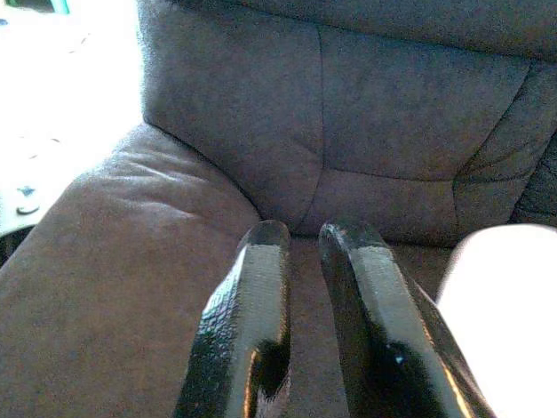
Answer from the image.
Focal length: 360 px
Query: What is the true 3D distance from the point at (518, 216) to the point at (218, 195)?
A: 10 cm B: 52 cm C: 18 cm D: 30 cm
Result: B
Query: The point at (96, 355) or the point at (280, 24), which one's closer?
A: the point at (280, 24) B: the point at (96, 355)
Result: B
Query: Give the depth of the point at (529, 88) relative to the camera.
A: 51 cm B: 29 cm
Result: A
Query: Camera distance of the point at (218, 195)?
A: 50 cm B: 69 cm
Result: A
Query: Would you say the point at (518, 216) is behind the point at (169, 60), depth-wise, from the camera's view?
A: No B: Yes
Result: B
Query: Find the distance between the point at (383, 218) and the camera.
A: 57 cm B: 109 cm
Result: A
